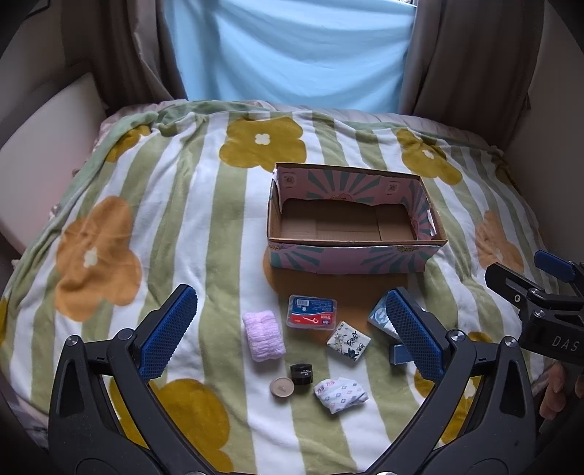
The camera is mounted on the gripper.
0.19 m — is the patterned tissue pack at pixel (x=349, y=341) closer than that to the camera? no
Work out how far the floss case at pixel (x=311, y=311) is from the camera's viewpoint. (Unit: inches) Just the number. 13.5
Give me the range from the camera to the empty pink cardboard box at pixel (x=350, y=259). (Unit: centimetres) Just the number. 37.1
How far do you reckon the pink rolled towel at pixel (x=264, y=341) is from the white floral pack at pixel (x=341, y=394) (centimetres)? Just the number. 14.9
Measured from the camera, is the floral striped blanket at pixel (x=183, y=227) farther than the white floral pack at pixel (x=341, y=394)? yes
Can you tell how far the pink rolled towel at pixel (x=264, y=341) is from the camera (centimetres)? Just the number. 30.2
